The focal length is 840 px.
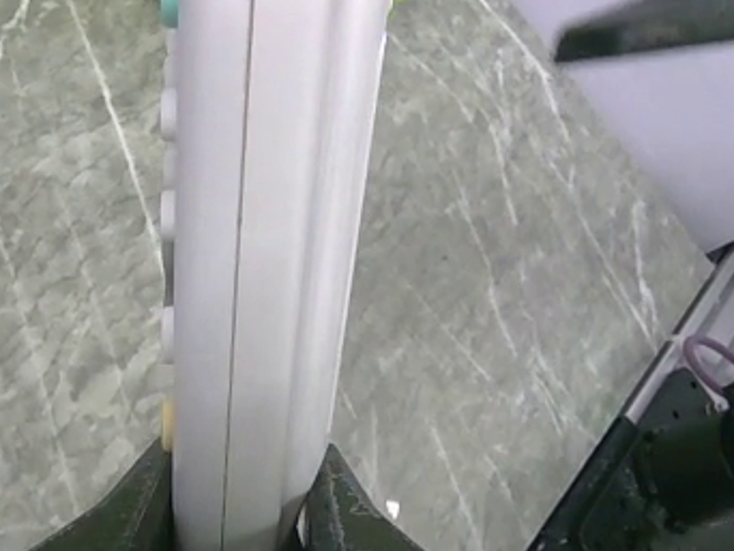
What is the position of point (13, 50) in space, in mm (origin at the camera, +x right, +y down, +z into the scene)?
(-174, -111, 410)

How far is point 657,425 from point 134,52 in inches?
15.75

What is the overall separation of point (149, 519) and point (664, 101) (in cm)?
70.8

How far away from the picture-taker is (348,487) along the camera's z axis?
11.6cm

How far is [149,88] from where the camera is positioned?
451 mm

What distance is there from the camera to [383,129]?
552 mm

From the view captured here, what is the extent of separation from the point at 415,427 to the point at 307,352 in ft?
1.201

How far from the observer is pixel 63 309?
0.362 meters

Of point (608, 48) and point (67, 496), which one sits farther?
point (67, 496)

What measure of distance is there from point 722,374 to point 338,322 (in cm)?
61.0

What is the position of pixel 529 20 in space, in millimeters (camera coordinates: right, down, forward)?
(132, -209, 731)

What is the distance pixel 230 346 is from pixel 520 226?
0.519 metres

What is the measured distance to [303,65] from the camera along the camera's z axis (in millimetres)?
77

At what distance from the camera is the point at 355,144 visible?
91 mm

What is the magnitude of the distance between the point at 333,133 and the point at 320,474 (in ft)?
0.181

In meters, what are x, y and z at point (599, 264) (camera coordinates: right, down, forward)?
(0.167, -0.006, 0.629)

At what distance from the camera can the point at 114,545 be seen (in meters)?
0.090

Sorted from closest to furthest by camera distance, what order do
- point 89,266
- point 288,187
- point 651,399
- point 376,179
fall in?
1. point 288,187
2. point 89,266
3. point 376,179
4. point 651,399

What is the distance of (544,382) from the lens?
0.534m

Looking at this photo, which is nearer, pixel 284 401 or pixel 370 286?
pixel 284 401

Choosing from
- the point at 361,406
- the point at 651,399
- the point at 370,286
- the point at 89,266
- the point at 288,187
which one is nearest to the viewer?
the point at 288,187

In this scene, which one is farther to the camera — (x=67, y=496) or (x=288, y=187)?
(x=67, y=496)

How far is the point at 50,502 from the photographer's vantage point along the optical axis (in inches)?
12.60
